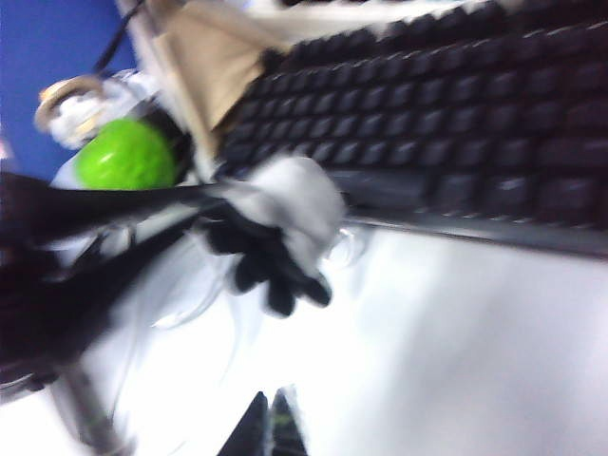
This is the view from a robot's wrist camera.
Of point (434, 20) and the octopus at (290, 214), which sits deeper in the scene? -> point (434, 20)
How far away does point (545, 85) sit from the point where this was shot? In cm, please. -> 20.3cm
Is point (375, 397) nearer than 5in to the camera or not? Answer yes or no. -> no
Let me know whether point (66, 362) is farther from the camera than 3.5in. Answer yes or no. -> yes
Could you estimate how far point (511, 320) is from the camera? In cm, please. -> 20.6cm
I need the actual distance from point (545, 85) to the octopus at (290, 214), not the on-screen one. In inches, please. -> 5.3in
